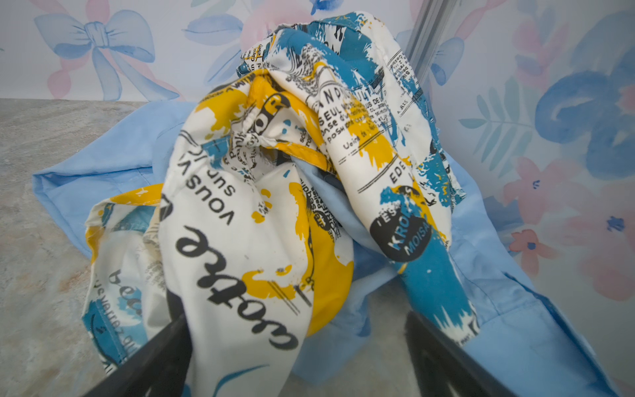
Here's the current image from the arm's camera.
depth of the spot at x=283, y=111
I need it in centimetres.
12.4 centimetres.
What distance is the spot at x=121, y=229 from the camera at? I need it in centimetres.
16.9 centimetres.
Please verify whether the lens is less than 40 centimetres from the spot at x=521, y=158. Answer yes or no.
Yes.
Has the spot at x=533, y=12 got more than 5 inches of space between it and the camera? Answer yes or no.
Yes.
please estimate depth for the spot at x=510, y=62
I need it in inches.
10.6 inches.
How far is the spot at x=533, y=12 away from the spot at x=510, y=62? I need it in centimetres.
4.5 centimetres.
